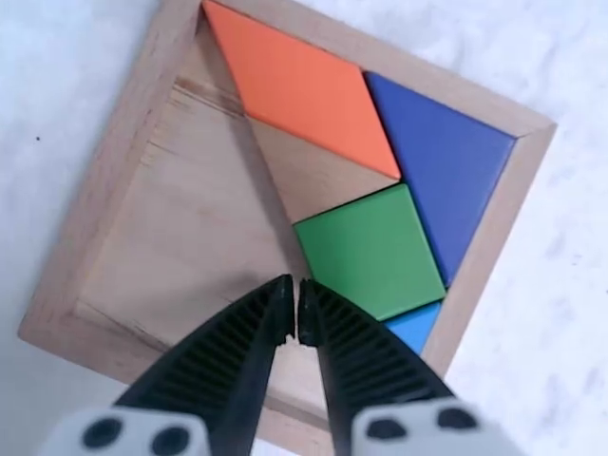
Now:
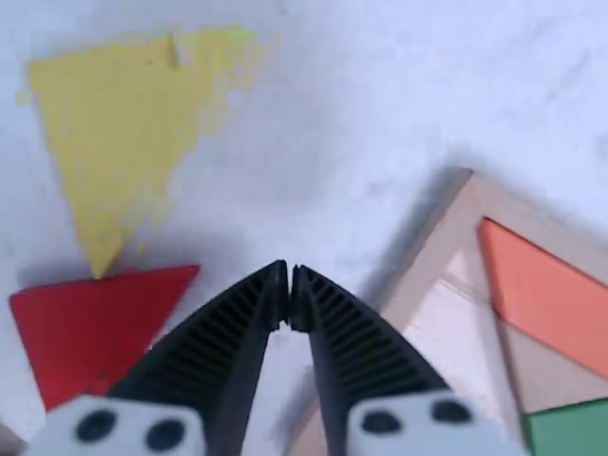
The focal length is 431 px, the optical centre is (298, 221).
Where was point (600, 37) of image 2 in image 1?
out of view
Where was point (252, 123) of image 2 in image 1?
out of view
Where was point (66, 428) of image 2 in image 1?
on the gripper
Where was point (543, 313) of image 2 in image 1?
[289, 103]
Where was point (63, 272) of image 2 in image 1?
out of view
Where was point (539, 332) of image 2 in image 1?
[290, 127]
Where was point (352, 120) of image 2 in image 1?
out of view
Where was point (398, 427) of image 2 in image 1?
on the gripper
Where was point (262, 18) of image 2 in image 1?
out of view
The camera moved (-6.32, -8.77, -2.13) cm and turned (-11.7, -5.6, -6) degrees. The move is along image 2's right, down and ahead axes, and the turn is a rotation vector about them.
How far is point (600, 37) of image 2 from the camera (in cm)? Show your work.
Match in image 1: out of view, so can't triangulate
Estimated depth ~ 13.2 cm
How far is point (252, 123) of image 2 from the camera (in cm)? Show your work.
Match in image 1: out of view, so can't triangulate
Estimated depth ~ 14.4 cm
